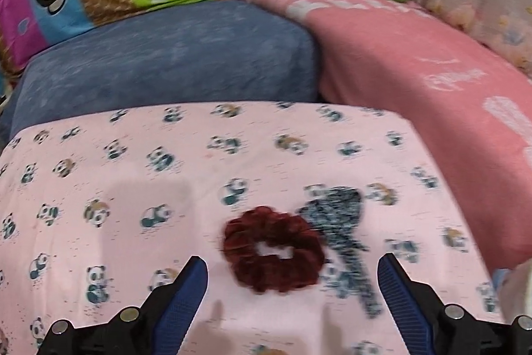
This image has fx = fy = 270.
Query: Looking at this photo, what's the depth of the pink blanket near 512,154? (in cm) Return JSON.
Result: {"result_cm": 31.4}
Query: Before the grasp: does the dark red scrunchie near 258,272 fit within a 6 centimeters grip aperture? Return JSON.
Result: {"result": false}
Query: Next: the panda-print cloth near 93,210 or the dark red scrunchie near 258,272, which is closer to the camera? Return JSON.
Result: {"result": "dark red scrunchie"}
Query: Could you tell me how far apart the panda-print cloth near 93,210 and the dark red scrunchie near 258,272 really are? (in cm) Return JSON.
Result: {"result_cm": 18.1}
